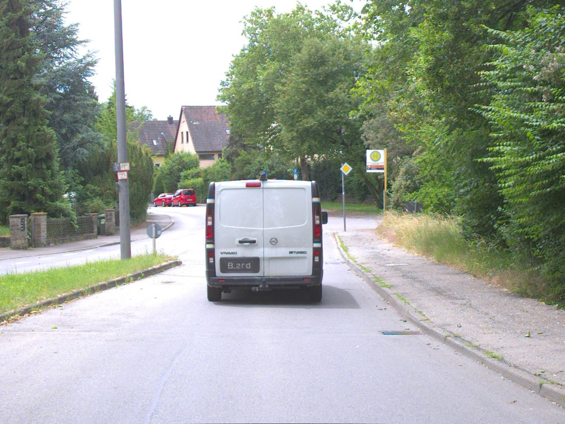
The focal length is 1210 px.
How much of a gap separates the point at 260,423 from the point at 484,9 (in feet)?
37.4

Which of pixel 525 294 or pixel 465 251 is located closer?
pixel 525 294

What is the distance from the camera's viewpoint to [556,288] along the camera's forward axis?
17.7 m

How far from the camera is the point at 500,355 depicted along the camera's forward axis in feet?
38.9

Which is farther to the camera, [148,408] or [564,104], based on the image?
[564,104]

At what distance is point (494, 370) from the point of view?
11.2 metres

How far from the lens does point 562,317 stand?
15426 millimetres

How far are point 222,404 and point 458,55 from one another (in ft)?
36.1

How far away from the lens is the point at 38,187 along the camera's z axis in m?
52.7

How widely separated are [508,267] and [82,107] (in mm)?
47976

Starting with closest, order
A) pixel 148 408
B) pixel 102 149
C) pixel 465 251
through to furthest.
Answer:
pixel 148 408
pixel 465 251
pixel 102 149

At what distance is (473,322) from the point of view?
1525 cm

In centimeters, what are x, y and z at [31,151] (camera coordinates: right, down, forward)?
(-1089, -259, 5251)

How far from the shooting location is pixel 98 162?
226ft

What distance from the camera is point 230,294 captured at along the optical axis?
19.1 metres

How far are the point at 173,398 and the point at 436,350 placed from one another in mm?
4614

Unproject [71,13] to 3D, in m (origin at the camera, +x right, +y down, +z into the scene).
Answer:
(-11.26, -10.49, 64.47)

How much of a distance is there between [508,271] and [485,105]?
2966 mm

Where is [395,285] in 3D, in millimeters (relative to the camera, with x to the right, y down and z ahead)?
(2020, 1305, 21688)

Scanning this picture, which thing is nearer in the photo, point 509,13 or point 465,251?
point 509,13

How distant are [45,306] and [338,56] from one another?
62865 millimetres

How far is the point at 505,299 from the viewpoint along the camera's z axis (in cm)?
1795

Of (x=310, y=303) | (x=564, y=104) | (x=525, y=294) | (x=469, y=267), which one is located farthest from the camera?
(x=469, y=267)
